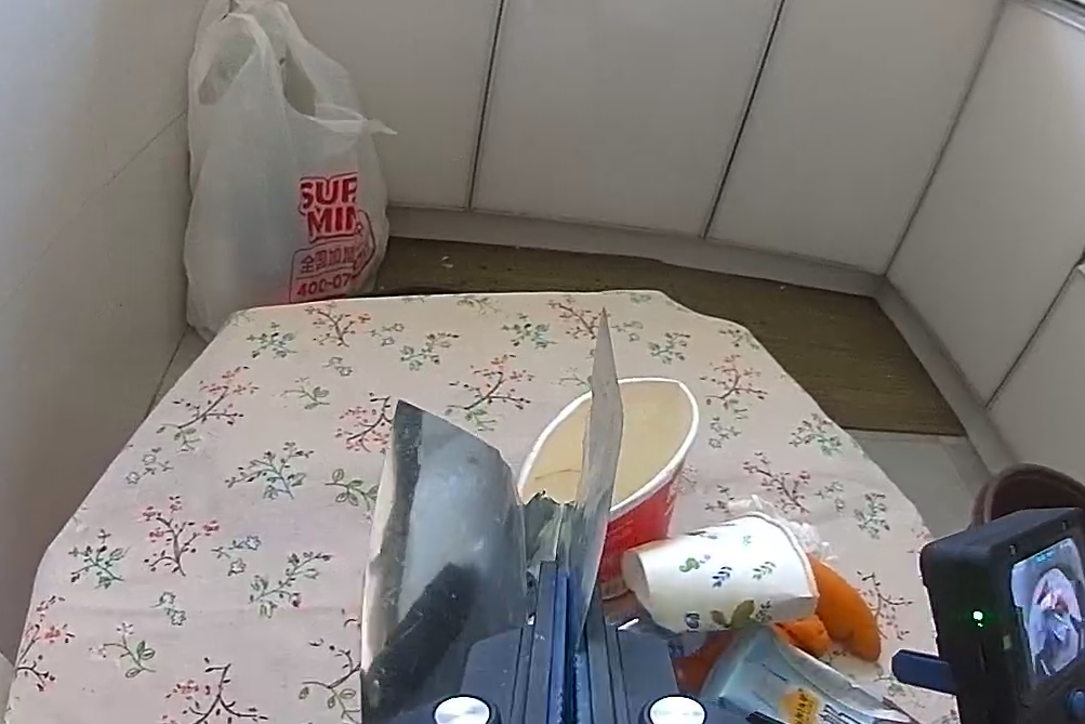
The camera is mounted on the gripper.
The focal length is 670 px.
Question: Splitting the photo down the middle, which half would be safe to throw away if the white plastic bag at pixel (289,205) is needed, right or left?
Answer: Right.

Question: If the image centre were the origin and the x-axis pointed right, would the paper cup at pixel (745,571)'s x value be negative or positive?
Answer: Positive.

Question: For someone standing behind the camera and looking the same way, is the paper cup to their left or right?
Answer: Right.

